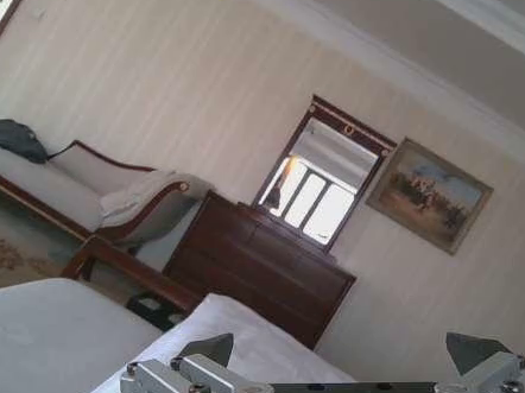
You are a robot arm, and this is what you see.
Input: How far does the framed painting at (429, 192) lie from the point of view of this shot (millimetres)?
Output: 3652 millimetres
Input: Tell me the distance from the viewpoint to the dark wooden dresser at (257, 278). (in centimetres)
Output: 319.3 centimetres
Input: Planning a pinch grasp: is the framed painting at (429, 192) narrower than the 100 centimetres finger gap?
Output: Yes
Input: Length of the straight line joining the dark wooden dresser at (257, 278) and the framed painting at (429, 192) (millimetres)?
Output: 1499 millimetres
